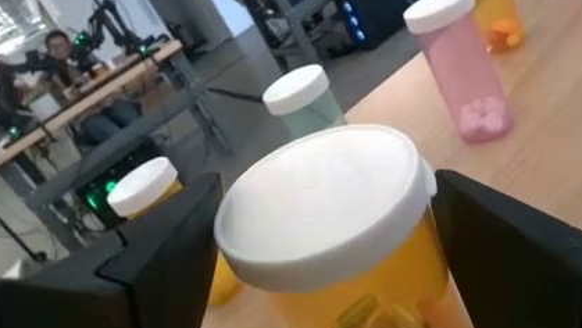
Q1. What's the minimum gripper opening that fits around the white cap near (x=322, y=209) in metres? Round it. Tell me briefly.
A1. I'd estimate 0.04 m.

Q2. Depth reading at the pink bottle near (x=439, y=18) in metres? Round it. Tell me briefly.
A2. That's 0.17 m.

